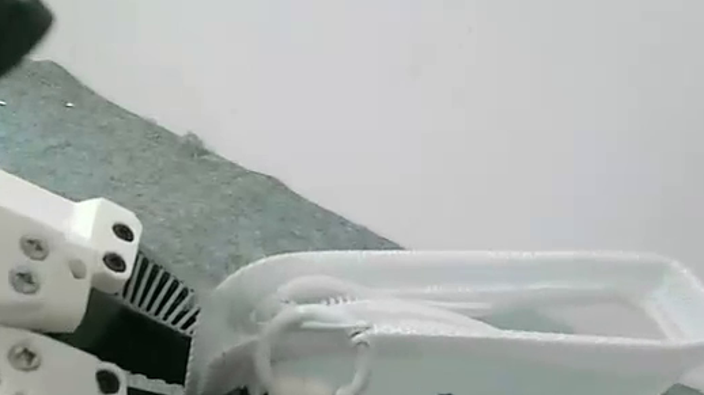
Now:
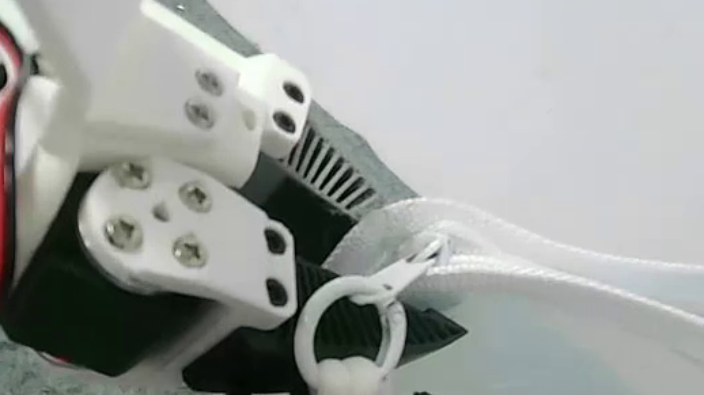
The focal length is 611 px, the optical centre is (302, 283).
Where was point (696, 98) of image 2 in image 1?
[558, 58]
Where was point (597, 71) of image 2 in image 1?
[463, 59]
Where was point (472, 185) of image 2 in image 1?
[387, 193]
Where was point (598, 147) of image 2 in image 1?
[487, 127]
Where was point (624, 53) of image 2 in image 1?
[482, 36]
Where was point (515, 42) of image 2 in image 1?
[383, 54]
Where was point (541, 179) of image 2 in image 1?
[447, 171]
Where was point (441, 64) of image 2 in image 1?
[324, 92]
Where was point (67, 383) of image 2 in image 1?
out of view
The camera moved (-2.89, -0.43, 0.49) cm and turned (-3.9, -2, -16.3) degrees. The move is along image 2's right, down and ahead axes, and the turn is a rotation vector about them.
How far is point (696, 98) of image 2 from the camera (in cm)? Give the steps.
Same point in image 1: (558, 58)
Lens distortion: small
With the camera's turn undone = (558, 58) rotated by (3.9, 2, 16.3) degrees = (651, 94)
Parallax in x = 651 − 696 = -45 px
Pixels from centre = 651 − 302 = 349 px
Depth = (focal length × move right − pixels from centre × move ahead) / parallax = (611 × (-2.89) − 349 × 0.49) / (-45) = (-1765.79 − 171.01) / (-45) = -1936.8 / (-45) = 43.0 cm
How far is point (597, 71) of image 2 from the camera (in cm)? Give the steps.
Same point in image 1: (463, 59)
Lens distortion: small
With the camera's turn undone = (463, 59) rotated by (3.9, 2, 16.3) degrees = (555, 68)
Parallax in x = 555 − 597 = -42 px
Pixels from centre = 555 − 302 = 253 px
Depth = (focal length × move right − pixels from centre × move ahead) / parallax = (611 × (-2.89) − 253 × 0.49) / (-42) = (-1765.79 − 123.97) / (-42) = -1889.76 / (-42) = 45.0 cm
